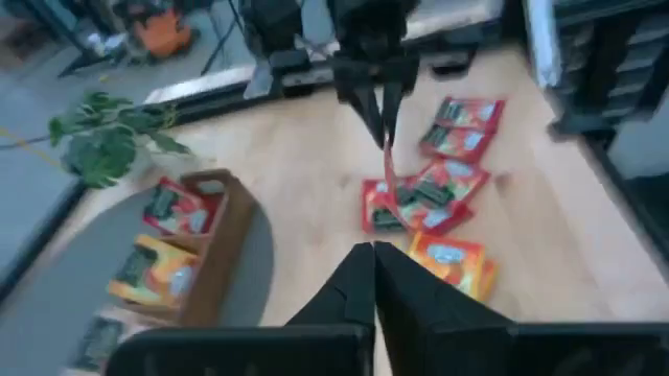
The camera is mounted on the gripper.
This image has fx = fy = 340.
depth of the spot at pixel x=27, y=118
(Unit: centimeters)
about 339.5 centimeters
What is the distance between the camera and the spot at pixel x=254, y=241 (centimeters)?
about 38.5 centimeters
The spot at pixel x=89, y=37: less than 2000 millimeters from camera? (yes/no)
no
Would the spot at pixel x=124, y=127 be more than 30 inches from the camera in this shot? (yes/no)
no
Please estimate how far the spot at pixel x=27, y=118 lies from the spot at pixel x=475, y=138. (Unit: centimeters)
about 451.8 centimeters
